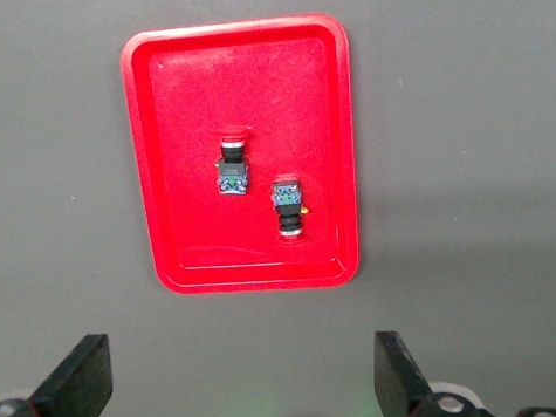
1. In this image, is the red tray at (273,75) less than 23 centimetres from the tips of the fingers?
No
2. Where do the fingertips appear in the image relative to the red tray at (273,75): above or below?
Below
